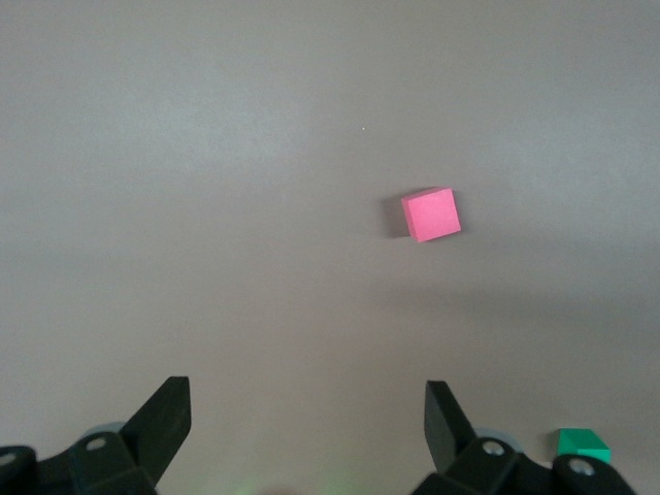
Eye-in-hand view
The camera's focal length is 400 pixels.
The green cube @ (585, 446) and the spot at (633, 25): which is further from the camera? the green cube @ (585, 446)
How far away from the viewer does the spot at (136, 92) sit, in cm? 57.3 cm
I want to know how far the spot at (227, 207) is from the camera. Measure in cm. 60.0 cm
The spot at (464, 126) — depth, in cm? 56.6 cm
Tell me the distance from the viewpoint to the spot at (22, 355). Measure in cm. 65.8 cm
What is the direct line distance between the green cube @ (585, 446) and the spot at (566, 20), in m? 0.628 m
